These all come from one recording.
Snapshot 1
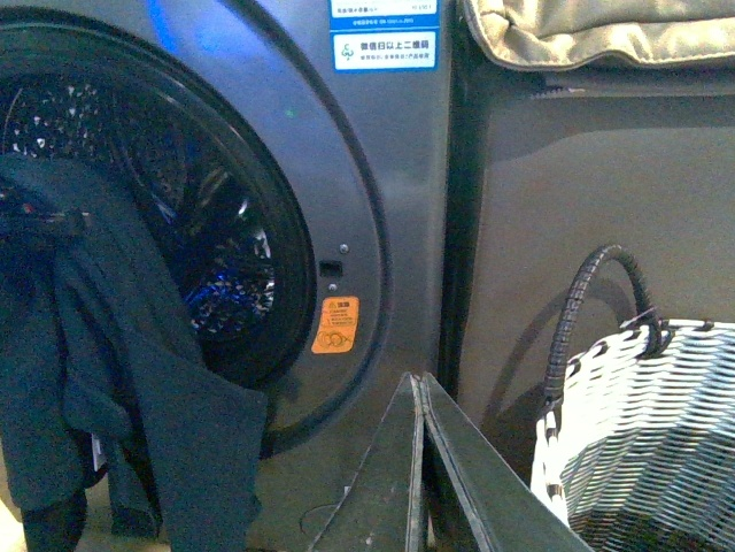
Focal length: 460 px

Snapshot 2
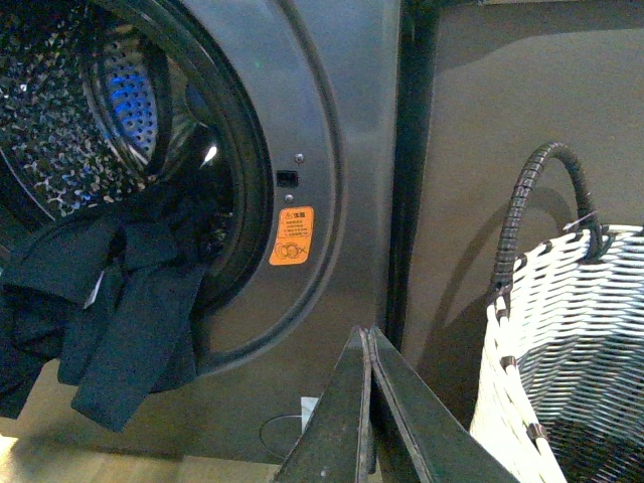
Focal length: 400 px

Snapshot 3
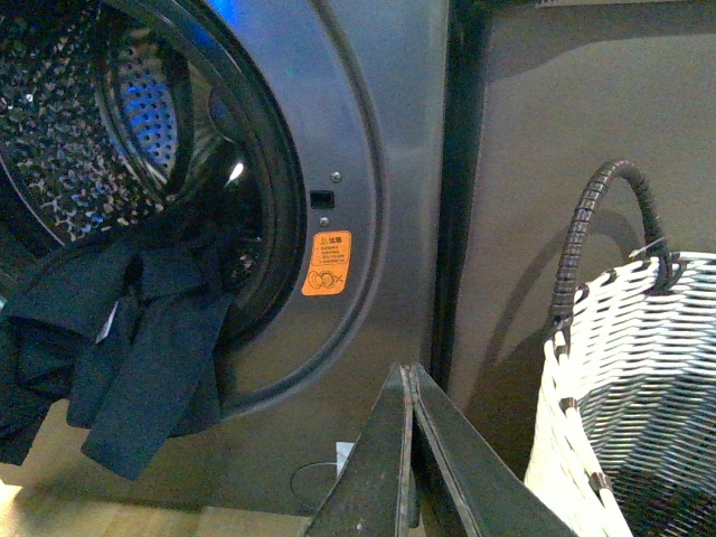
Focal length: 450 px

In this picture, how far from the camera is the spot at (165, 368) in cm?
39.1

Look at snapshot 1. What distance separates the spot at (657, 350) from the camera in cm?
36.2

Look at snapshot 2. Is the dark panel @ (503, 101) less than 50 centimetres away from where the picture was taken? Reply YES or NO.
YES

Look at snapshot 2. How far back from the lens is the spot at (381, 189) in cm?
34.5

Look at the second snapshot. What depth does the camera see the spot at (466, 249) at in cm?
38.2

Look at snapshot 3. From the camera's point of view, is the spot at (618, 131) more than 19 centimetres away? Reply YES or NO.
YES

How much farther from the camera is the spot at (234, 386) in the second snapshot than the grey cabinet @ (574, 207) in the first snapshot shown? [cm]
13.9

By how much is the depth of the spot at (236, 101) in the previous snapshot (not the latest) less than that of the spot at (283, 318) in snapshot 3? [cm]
9.3

